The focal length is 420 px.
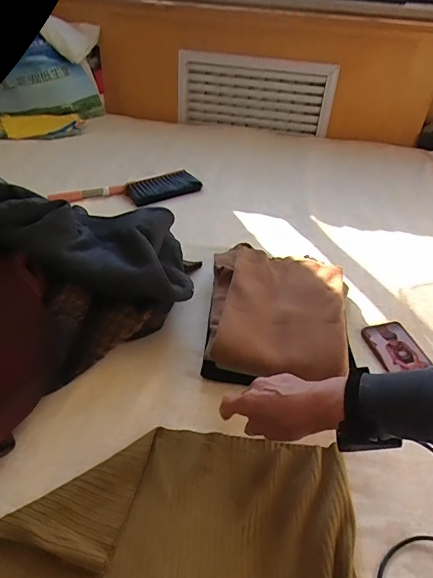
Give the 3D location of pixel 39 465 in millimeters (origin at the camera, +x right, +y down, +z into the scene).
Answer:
(-220, 220, 522)

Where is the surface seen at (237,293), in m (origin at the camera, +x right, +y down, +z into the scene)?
(0.035, 0.008, 0.695)

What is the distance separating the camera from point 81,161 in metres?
1.171

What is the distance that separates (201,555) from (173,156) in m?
0.998

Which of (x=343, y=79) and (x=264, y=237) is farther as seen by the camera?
(x=343, y=79)

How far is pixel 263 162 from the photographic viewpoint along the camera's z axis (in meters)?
1.248

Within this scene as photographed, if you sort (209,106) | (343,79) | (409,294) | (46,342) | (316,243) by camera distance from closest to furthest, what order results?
(46,342), (409,294), (316,243), (343,79), (209,106)

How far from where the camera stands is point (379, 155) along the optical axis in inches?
47.34

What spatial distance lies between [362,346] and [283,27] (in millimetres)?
866

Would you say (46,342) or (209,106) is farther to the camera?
(209,106)

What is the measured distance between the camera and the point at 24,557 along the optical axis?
0.426 meters

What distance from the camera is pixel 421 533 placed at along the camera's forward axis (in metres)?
0.488

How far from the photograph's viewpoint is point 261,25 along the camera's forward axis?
1121mm

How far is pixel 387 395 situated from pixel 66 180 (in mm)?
980

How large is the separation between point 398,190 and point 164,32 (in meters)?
0.866

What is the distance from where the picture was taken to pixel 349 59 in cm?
111.2

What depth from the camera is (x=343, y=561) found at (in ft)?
1.501

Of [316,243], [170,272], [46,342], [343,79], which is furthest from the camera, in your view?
[343,79]

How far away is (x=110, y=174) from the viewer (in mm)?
1144

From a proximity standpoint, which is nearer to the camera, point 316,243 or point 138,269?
point 138,269

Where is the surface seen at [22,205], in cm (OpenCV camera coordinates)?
(-29.0, -12.4, 62.6)

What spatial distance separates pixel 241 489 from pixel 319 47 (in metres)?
1.108

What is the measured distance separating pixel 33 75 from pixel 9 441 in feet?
3.693
